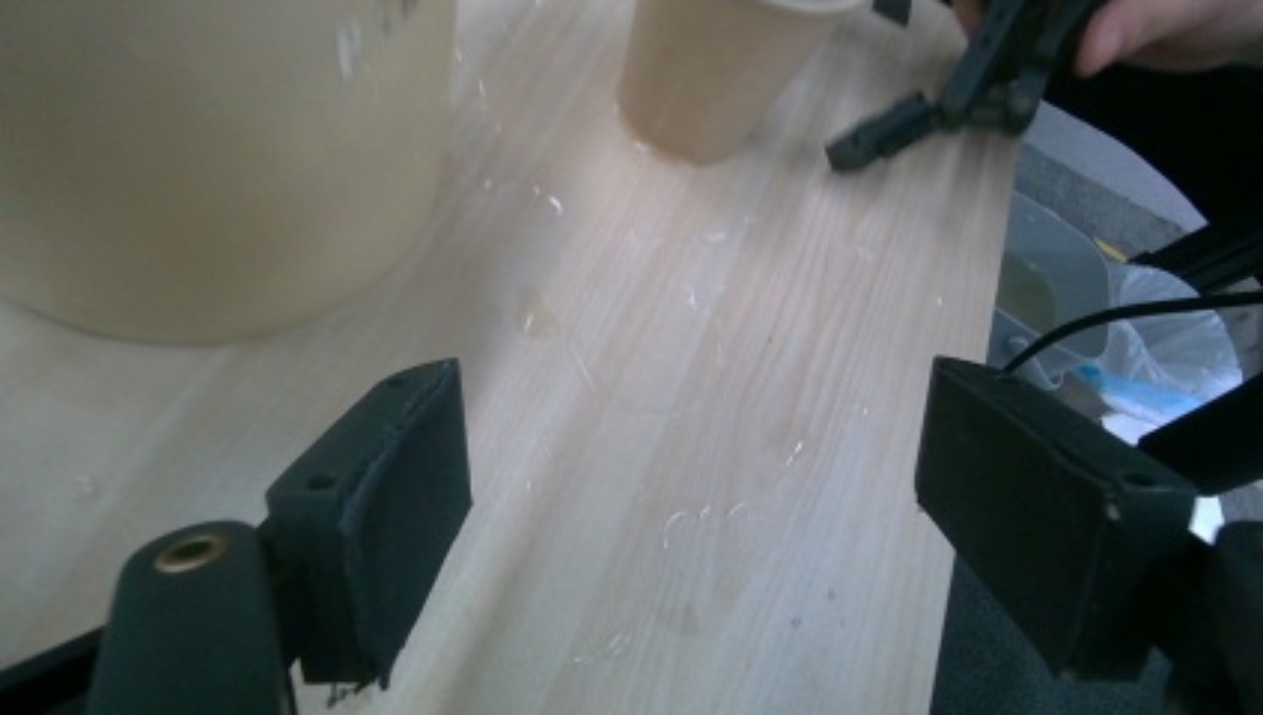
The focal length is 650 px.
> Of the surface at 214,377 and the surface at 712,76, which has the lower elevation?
the surface at 214,377
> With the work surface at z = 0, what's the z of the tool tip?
about 8.6 centimeters
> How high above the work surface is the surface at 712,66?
about 5.0 centimeters
